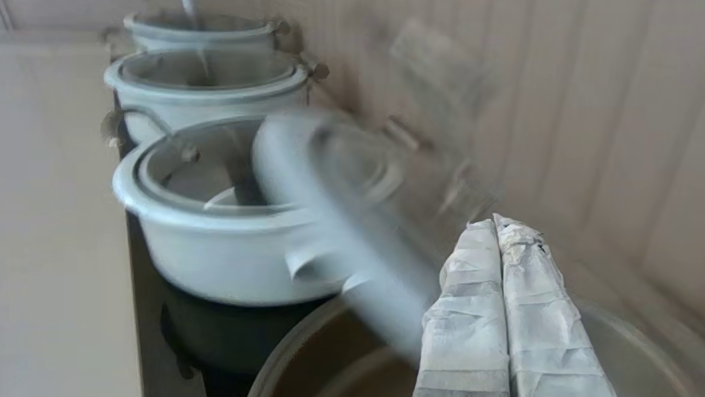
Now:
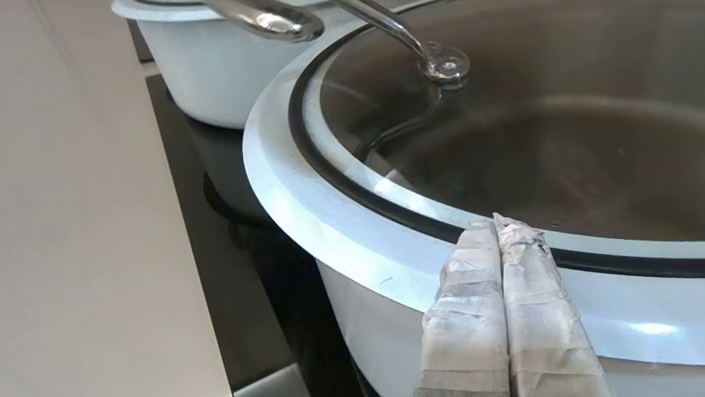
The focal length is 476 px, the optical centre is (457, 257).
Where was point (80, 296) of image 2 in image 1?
out of view
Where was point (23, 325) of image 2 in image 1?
out of view
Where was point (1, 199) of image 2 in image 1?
out of view
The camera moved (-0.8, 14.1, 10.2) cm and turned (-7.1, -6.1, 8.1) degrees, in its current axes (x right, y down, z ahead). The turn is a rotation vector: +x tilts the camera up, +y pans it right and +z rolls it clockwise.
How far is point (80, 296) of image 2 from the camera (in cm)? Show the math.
Same point in image 1: out of view, so can't triangulate
Estimated depth ~ 30.7 cm
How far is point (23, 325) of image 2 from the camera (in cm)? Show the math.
Same point in image 1: out of view, so can't triangulate
Estimated depth ~ 29.2 cm
